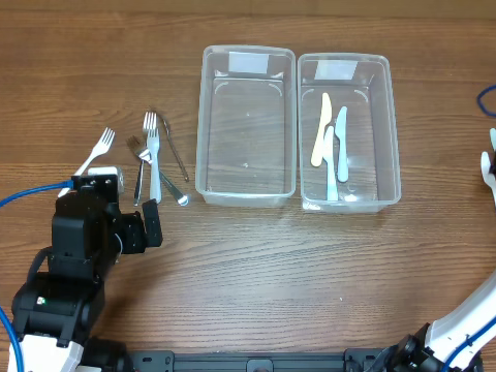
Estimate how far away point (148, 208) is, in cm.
68.0
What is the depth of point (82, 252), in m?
0.535
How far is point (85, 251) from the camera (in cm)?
53.8
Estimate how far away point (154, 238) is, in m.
0.692
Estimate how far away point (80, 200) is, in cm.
55.1
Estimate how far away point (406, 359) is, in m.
0.723
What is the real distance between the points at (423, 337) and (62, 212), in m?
0.541
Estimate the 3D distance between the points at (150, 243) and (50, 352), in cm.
23.9
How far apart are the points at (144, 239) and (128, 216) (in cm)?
4.5
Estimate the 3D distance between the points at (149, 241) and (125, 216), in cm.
6.0
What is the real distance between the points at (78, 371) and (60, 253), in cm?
21.3
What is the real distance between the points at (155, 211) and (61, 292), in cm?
20.0
